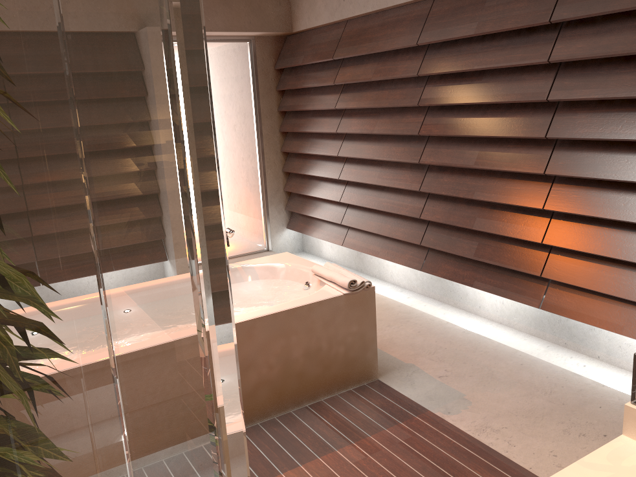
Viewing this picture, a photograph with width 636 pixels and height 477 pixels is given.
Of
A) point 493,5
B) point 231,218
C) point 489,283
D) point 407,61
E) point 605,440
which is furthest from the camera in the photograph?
point 231,218

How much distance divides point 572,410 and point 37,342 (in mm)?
2695

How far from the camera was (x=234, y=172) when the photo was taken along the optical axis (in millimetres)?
5319

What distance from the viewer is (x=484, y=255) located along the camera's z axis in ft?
11.6

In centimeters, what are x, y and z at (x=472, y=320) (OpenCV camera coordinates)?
(103, 54, 381)

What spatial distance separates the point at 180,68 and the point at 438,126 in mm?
3526

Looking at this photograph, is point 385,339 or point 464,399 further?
point 385,339

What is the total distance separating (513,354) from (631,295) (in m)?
0.68

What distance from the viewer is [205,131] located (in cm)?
32

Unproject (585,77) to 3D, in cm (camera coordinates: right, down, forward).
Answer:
(130, -79, 281)

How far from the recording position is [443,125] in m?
3.65

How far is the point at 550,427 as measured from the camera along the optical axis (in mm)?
2437

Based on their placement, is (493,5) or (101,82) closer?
(101,82)

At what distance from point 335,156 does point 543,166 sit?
1.99 metres

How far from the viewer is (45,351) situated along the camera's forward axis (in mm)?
296

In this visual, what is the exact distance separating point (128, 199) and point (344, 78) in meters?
4.32

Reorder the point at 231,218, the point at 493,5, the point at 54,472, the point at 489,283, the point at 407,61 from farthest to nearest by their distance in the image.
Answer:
the point at 231,218 > the point at 407,61 > the point at 489,283 > the point at 493,5 > the point at 54,472

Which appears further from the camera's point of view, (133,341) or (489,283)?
(489,283)

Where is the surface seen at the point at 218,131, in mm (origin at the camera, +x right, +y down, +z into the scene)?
(-897, -967, 5166)

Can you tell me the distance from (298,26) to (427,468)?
3.93m

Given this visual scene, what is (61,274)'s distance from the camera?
0.29 metres

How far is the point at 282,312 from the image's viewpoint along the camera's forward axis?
8.44 feet

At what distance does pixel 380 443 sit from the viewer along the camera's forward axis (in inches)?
94.2
